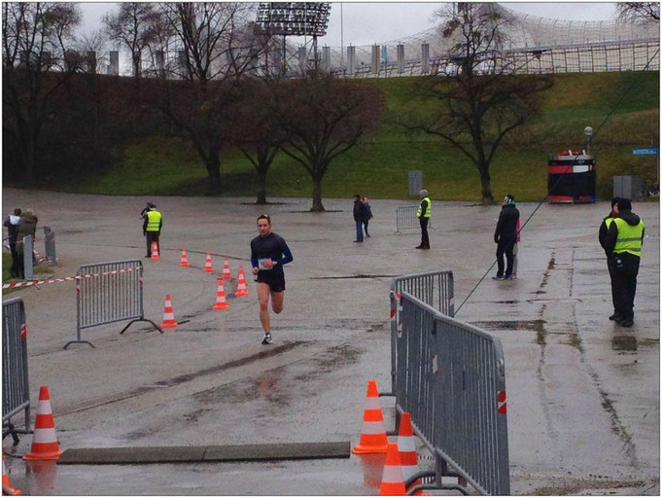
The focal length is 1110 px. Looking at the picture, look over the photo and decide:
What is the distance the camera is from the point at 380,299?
65.2 ft

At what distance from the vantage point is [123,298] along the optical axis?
57.1ft

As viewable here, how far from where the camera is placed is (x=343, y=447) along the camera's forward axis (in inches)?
347

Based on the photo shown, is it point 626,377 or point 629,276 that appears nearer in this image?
point 626,377

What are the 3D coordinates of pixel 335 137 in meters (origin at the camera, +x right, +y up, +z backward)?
(0.26, 5.94, -58.94)

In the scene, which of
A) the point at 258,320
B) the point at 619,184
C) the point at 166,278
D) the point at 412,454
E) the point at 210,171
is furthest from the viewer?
the point at 210,171

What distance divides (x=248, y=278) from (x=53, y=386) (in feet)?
41.6

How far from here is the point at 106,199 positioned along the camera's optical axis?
7006 centimetres

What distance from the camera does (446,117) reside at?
69.6 meters

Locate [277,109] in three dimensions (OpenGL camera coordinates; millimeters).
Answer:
(-2771, 7230, -57281)

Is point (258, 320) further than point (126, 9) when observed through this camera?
No

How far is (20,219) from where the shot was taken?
2872cm

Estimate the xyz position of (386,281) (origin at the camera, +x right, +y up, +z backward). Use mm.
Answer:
(1149, -675, -22922)

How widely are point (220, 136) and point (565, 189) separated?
71.9ft

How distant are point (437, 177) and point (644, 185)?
15492 mm

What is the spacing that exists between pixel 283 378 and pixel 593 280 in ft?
36.2

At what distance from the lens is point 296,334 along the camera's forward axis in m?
15.7

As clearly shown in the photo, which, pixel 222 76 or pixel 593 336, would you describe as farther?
pixel 222 76

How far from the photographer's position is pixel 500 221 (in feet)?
74.0

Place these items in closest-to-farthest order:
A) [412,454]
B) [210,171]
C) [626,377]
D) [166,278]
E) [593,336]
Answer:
[412,454]
[626,377]
[593,336]
[166,278]
[210,171]

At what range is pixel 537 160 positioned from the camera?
239ft

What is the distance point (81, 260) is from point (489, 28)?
37.9 meters

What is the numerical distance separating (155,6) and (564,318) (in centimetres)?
6496
